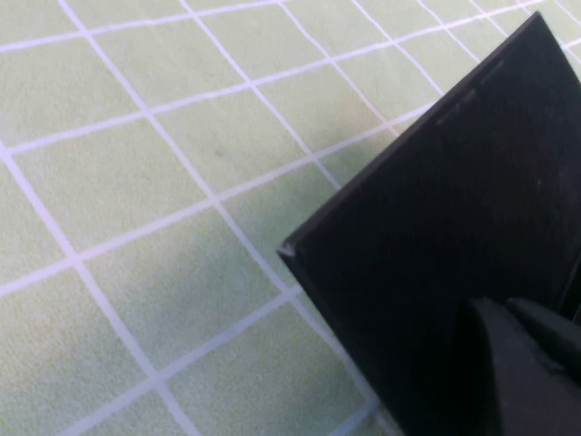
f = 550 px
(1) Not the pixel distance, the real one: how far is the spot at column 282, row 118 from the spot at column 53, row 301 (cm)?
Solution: That's roughly 11.0 centimetres.
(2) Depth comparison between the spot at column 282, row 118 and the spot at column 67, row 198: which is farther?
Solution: The spot at column 282, row 118 is the farther one.
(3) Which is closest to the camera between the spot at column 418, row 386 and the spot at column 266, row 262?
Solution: That would be the spot at column 418, row 386.
